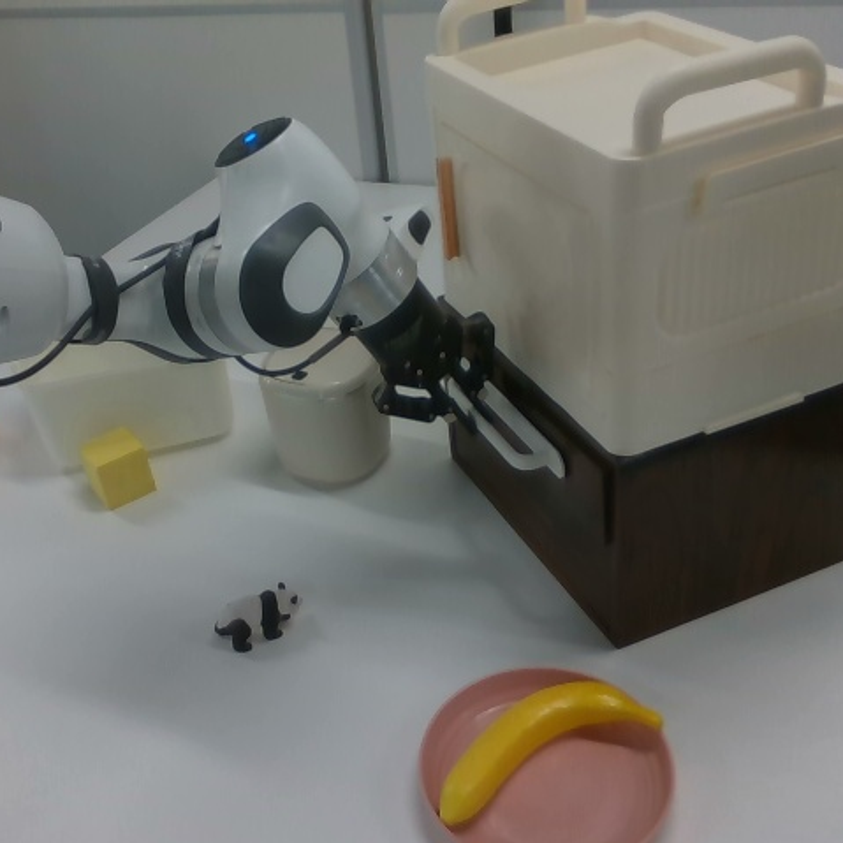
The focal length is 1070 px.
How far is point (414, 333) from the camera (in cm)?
90.6
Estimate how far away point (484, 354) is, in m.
0.964
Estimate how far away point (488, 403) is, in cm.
100.1
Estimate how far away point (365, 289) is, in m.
0.863
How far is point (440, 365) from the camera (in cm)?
95.9
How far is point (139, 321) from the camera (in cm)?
83.5
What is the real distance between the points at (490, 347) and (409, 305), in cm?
10.6
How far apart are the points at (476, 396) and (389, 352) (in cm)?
11.5
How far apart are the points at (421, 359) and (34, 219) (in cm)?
40.7
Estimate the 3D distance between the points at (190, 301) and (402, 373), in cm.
22.9
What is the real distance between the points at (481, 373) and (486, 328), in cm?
4.7
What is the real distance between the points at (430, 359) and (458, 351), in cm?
2.7
